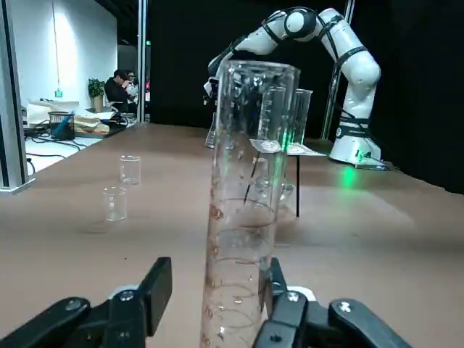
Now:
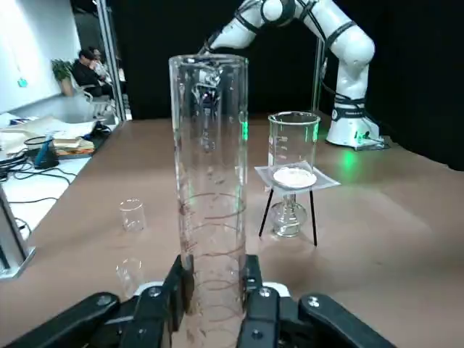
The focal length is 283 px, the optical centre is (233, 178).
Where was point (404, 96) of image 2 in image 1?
[407, 123]
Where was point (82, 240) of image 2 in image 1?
[79, 183]
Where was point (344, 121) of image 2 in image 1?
[347, 139]
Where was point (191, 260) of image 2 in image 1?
moved
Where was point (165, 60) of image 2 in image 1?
[190, 72]
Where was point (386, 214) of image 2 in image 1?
[374, 208]
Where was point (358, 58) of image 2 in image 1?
[363, 77]
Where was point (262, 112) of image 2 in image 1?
hidden
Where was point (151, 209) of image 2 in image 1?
[149, 174]
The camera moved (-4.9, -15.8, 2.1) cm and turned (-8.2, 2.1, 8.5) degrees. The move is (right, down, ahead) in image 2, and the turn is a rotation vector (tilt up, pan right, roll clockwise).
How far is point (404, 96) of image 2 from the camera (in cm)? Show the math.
Match in image 1: (407, 123)
Lens distortion: small
With the camera's turn undone = (407, 123) rotated by (8.2, -2.1, -8.5) degrees = (387, 56)
Disparity in y = 56 - 96 = -40 px
Pixels from centre = 56 - 178 = -122 px
Depth = (focal length × move down - pixels from centre × move ahead) / disparity = (283 × (-15.8) - (-122) × 2.1) / (-40) = (-4471.4 - (-256.2)) / (-40) = -4215.2 / (-40) = 105.4 cm
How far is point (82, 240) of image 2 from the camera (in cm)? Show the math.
Match in image 1: (79, 183)
Lens distortion: small
With the camera's turn undone = (79, 183) rotated by (8.2, -2.1, -8.5) degrees = (64, 166)
Disparity in y = 166 - 240 = -74 px
Pixels from centre = 166 - 178 = -12 px
Depth = (focal length × move down - pixels from centre × move ahead) / disparity = (283 × (-15.8) - (-12) × 2.1) / (-74) = (-4471.4 - (-25.2)) / (-74) = -4446.2 / (-74) = 60.1 cm
